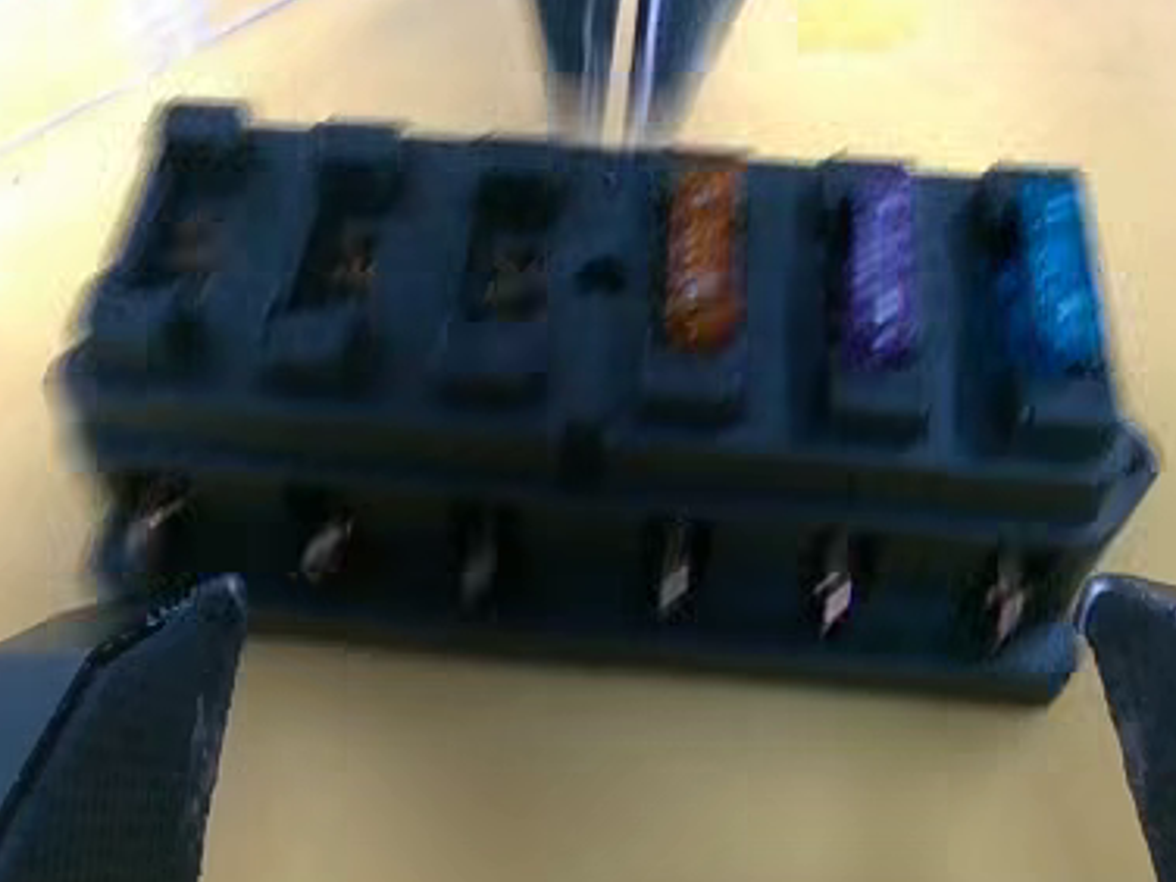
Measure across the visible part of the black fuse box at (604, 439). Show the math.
Physical span ~ 5.1 cm
Opposite edges: (585, 657), (630, 152)
Span in the image = sqrt((630 - 585)**2 + (657 - 152)**2) = 507 px
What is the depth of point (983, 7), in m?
0.18
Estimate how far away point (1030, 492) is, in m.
0.11
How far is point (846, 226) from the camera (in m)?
0.12
